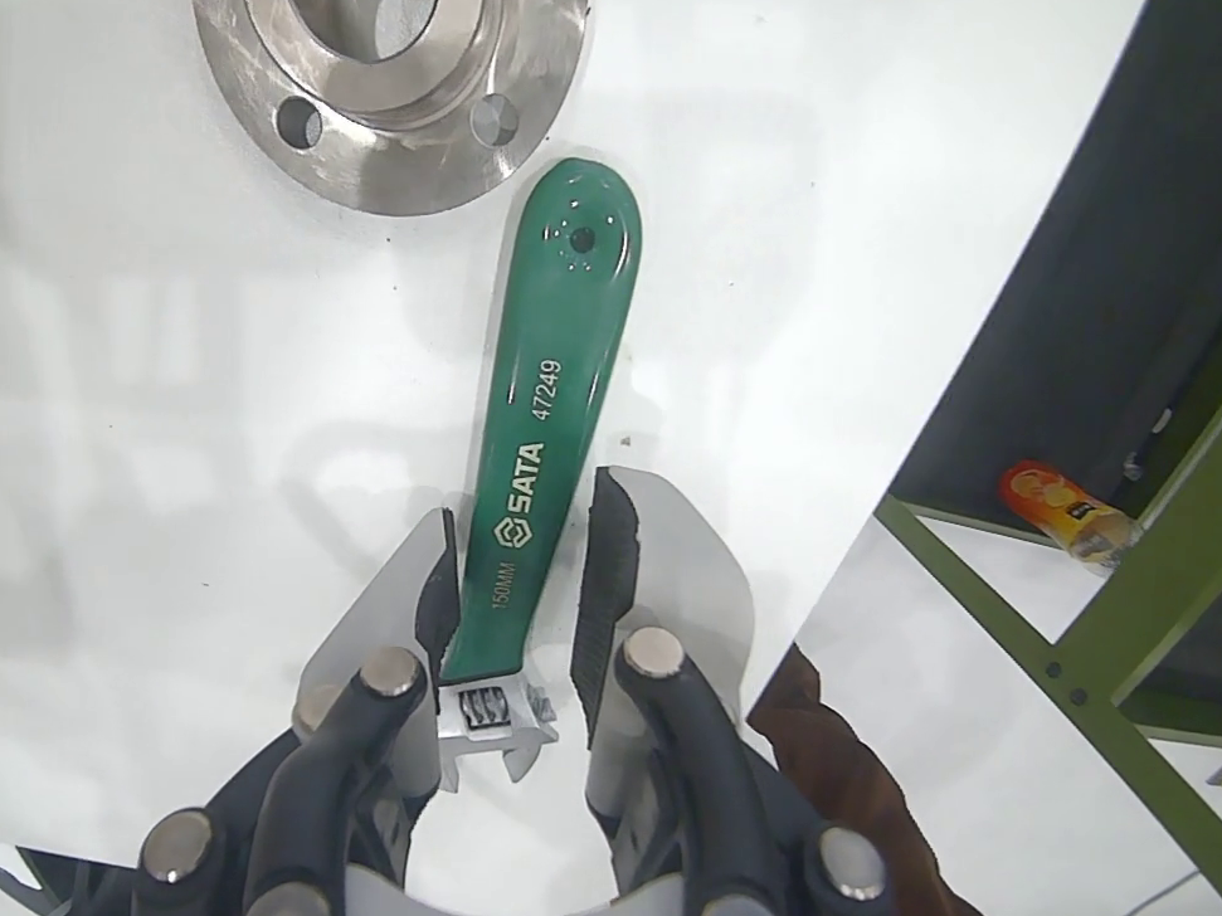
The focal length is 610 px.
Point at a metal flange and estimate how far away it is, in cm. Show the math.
Position in the image: (380, 13)
Endpoints: (204, 48), (579, 48)
Apparent size = 579 - 204 = 375 px
Physical size: about 5.5 cm
Depth = focal length * physical size / apparent size = 610 * 5.5 / 375 = 8.9 cm
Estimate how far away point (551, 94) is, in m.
0.09
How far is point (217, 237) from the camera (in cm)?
10.5
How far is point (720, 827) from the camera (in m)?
0.07
